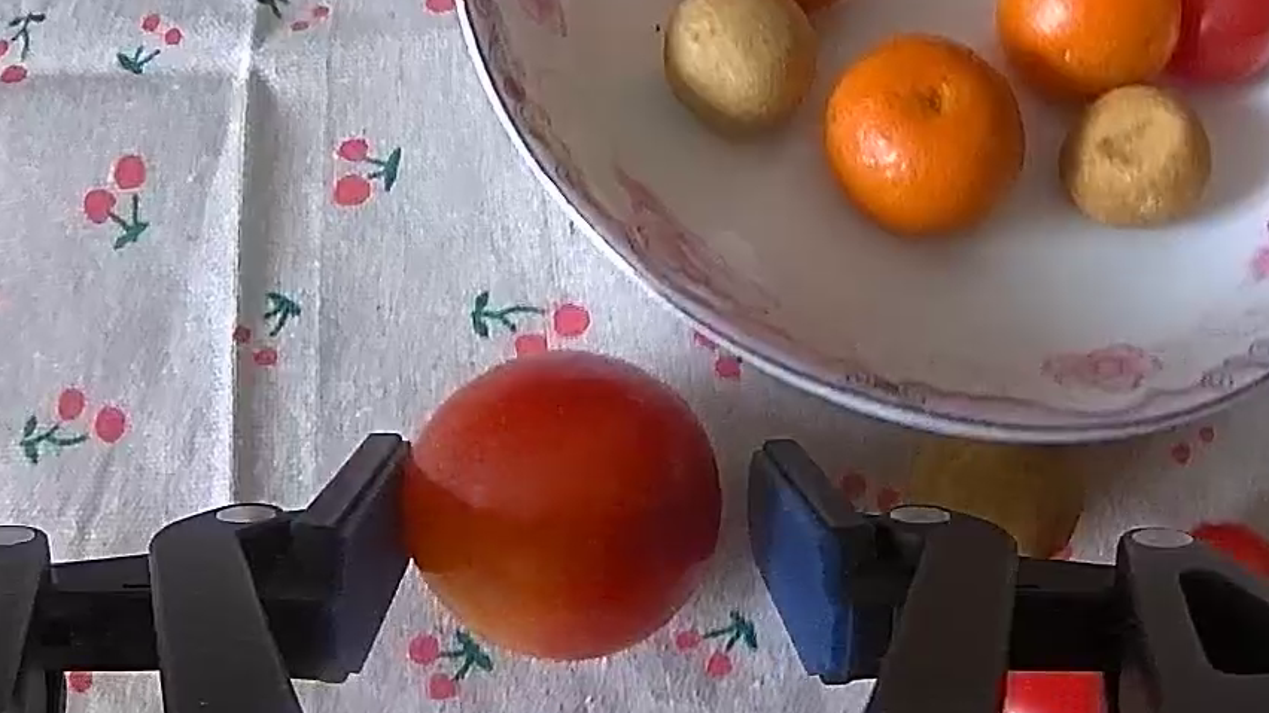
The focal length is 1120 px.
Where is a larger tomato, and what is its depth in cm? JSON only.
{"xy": [563, 502], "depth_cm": 12.4}
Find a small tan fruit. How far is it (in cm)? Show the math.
Pixel: (738, 52)
Endpoints: (663, 57), (815, 57)
Size in pixels = 815 - 663 = 152 px
Real size ≈ 2.5 cm
Depth = focal length × real size / size in pixels = 1120 × 2.5 / 152 = 18.4 cm
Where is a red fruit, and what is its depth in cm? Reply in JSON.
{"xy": [1233, 11], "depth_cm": 18.3}
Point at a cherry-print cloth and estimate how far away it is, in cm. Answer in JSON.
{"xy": [35, 146], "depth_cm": 19.4}
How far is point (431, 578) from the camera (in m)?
0.128
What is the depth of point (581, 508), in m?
0.124
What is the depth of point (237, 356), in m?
0.178
